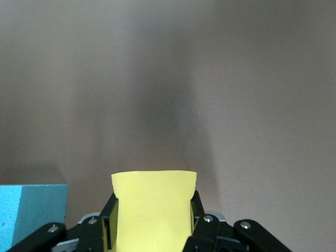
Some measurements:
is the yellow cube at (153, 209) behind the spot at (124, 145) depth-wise Nope
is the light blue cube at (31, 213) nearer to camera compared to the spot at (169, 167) Yep
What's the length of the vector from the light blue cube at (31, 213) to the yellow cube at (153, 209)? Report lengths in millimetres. 101mm
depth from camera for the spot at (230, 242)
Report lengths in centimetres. 10.3cm
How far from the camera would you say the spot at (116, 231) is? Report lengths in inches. 5.3in
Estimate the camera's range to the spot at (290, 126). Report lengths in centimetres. 20.7cm
